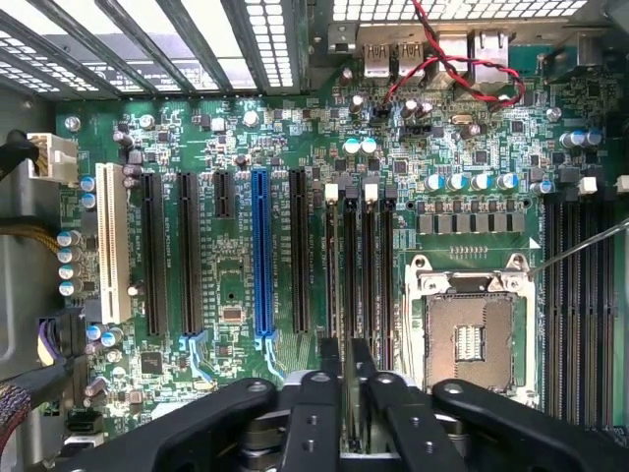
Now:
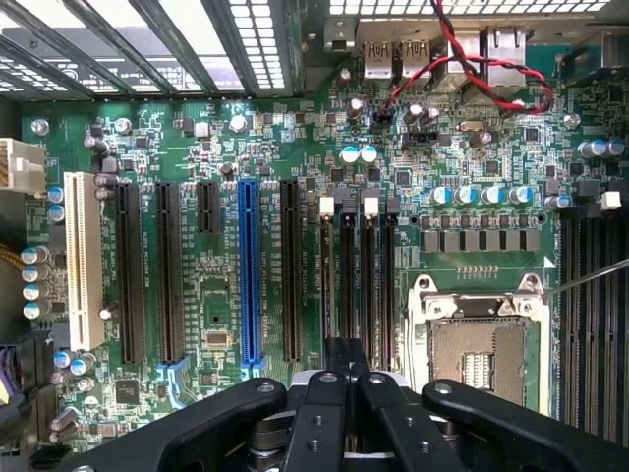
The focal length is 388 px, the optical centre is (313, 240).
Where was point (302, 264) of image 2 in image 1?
[309, 245]
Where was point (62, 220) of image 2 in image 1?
[93, 207]
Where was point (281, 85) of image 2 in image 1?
[290, 83]
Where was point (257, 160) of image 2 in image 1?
[267, 152]
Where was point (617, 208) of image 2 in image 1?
[594, 193]
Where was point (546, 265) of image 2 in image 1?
[532, 246]
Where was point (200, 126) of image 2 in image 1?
[216, 121]
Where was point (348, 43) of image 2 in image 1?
[349, 46]
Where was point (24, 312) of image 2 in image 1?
[59, 289]
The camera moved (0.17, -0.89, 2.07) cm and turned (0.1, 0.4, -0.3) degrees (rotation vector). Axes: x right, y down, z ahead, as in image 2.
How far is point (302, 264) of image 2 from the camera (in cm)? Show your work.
Match in image 1: (309, 245)
Lens distortion: small
With the camera's turn undone = (309, 245) rotated by (-0.1, -0.4, 0.3) degrees = (306, 246)
Parallax in y = 246 - 264 = -18 px
Pixels from centre = 246 - 240 = 6 px
Depth = (focal length * move down - pixels from centre * move ahead) / parallax = (388 * (-0.89) - 6 * 2.07) / (-18) = (-345.32 - 12.42) / (-18) = -357.74 / (-18) = 19.9 cm
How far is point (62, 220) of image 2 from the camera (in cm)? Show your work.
Match in image 1: (93, 207)
Lens distortion: small
With the camera's turn undone = (93, 207) rotated by (-0.1, -0.4, 0.3) degrees = (90, 206)
Parallax in x = 90 - 62 = 28 px
Pixels from centre = 90 - 313 = -223 px
Depth = (focal length * move right - pixels from centre * move ahead) / parallax = (388 * 0.17 - (-223) * 2.07) / 28 = (65.96 - (-461.61)) / 28 = 527.57 / 28 = 18.8 cm
